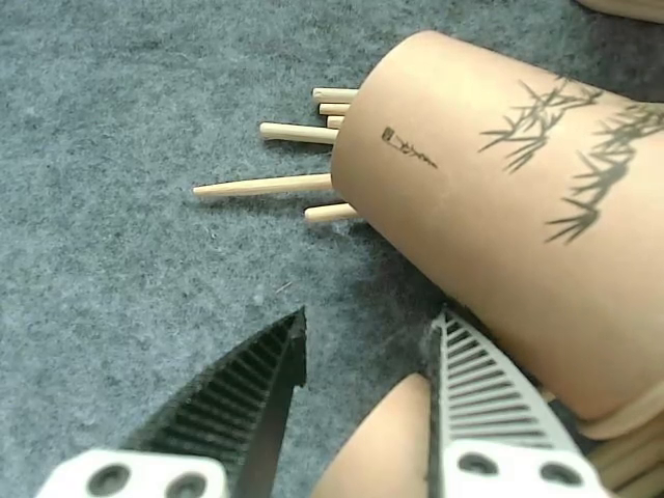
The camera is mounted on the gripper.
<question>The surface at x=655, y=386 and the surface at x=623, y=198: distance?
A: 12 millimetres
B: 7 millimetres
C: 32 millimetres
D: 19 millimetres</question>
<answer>C</answer>
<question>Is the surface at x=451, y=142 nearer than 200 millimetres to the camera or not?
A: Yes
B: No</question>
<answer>A</answer>
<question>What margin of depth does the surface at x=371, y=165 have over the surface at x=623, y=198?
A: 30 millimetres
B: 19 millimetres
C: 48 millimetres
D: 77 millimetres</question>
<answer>A</answer>
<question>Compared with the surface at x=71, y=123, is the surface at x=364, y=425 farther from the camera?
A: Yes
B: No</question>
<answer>B</answer>
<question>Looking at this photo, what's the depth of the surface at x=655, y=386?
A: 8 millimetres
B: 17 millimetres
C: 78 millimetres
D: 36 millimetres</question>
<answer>C</answer>
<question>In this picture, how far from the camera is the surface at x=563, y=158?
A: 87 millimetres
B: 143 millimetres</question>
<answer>A</answer>
